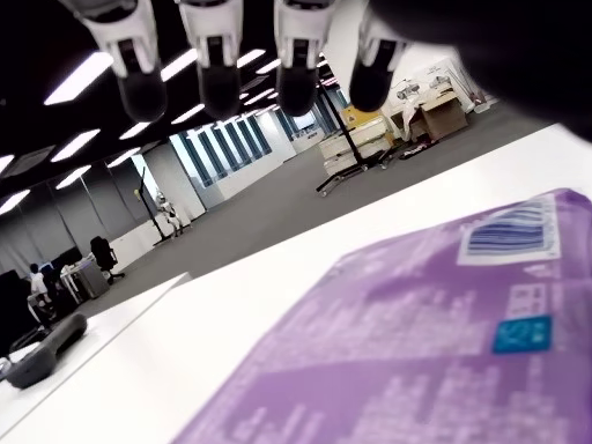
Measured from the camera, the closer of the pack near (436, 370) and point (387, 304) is the pack near (436, 370).
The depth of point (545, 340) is 6.8 centimetres.
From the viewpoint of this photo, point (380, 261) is 12.7 centimetres away.
